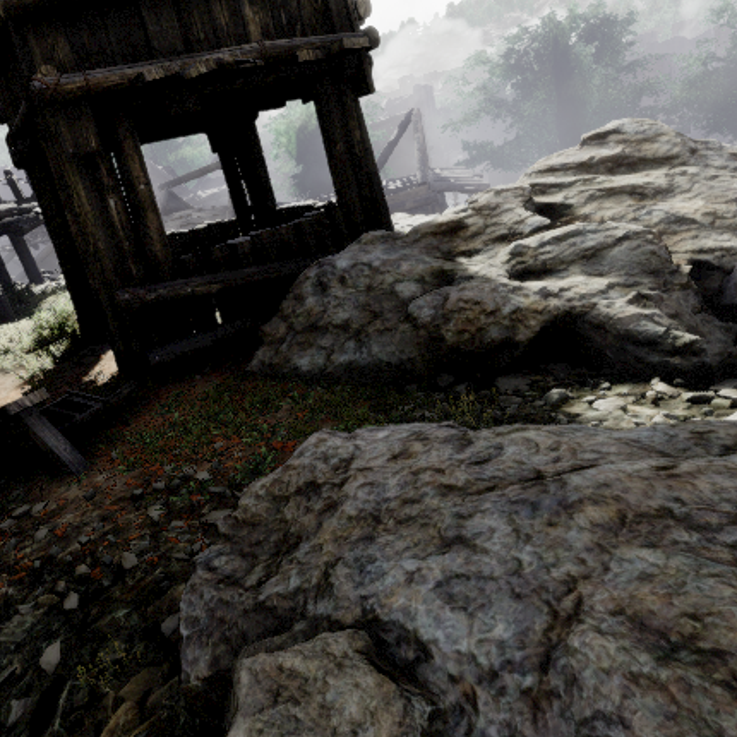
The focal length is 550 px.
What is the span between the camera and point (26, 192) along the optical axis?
52.4 m

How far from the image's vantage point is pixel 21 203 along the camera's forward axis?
1228cm

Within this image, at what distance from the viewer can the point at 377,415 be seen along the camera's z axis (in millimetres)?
4045

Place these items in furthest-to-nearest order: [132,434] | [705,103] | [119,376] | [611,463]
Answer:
1. [705,103]
2. [119,376]
3. [132,434]
4. [611,463]

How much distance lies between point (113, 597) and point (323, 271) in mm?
3564

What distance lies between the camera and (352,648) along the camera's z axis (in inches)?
57.0

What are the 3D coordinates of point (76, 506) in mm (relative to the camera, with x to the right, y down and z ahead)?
(-2036, 963, 3553)

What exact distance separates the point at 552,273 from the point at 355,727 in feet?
13.0

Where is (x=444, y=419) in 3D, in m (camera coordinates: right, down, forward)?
(0.50, 0.35, 3.83)

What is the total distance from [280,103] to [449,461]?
25.7 feet

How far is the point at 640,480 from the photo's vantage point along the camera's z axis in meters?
1.64

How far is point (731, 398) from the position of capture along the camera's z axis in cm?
341

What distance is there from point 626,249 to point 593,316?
2.29ft

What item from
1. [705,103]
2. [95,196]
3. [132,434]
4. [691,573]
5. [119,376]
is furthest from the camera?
[705,103]

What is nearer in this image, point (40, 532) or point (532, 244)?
point (40, 532)

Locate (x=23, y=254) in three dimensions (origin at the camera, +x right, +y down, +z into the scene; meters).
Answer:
(-11.20, -3.68, 16.56)

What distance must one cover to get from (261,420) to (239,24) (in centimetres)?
433

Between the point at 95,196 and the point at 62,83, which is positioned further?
the point at 95,196

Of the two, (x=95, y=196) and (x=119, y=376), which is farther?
(x=119, y=376)

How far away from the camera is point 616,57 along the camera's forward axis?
3429 cm

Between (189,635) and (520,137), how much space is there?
3763 cm

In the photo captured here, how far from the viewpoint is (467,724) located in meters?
1.24

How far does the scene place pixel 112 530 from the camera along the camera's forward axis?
3216 mm
